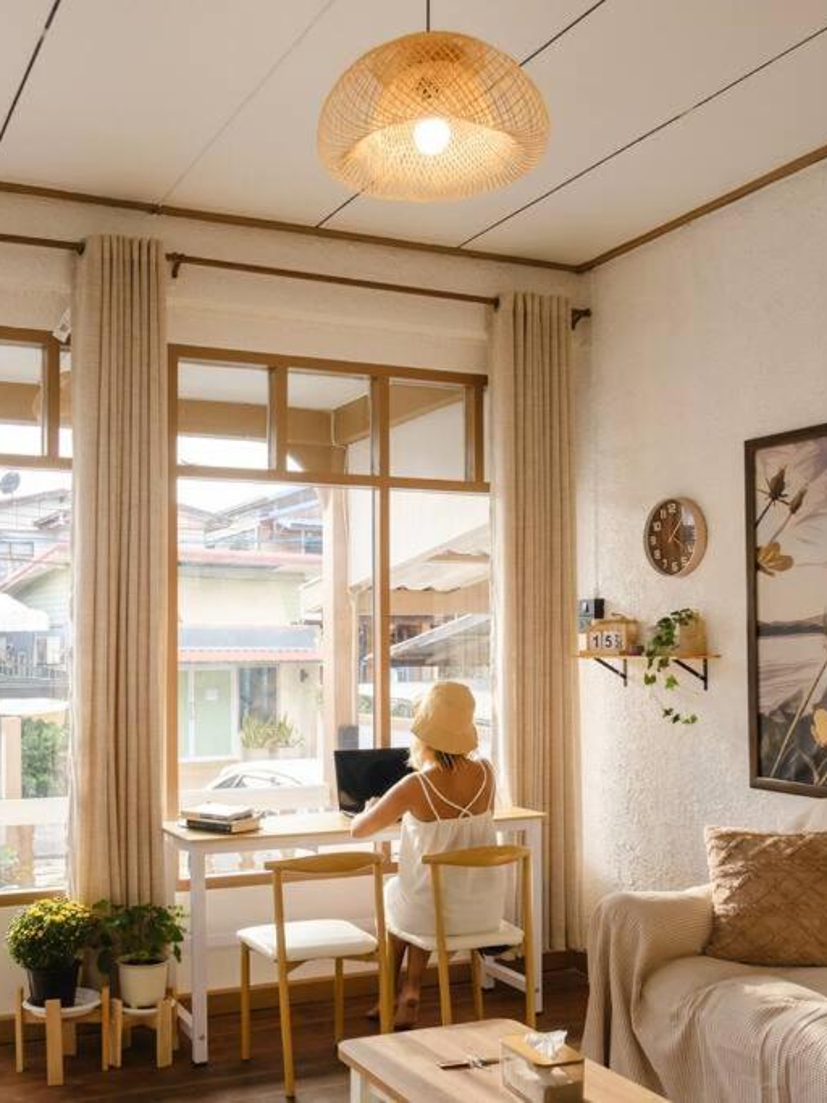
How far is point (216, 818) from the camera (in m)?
4.426
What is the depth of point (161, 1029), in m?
4.188
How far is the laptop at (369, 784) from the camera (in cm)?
480.9
